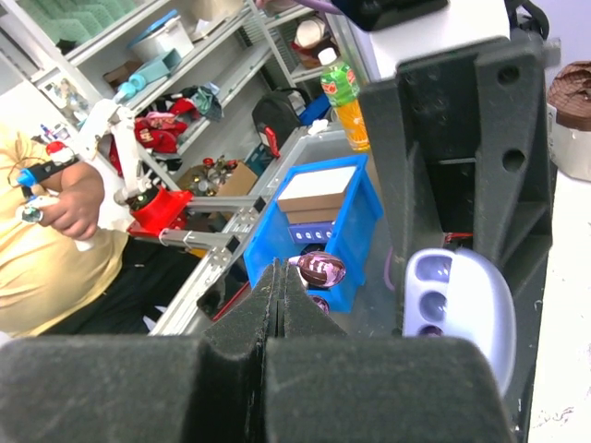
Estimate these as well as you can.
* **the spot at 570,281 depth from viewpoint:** 41.2 cm
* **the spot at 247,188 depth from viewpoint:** 213.8 cm
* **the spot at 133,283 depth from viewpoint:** 94.8 cm
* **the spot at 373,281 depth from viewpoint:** 53.8 cm
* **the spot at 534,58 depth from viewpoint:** 13.0 cm
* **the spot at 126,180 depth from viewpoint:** 87.6 cm
